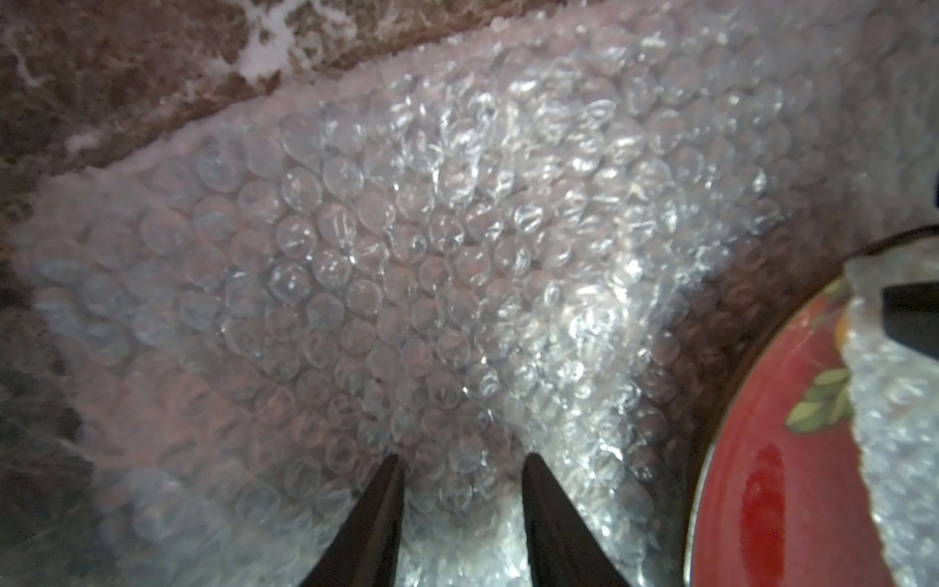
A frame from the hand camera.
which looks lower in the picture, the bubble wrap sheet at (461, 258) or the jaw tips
The jaw tips
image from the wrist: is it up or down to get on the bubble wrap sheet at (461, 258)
Up
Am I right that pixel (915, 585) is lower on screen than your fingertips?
Yes
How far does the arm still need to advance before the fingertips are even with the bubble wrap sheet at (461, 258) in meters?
0.027 m
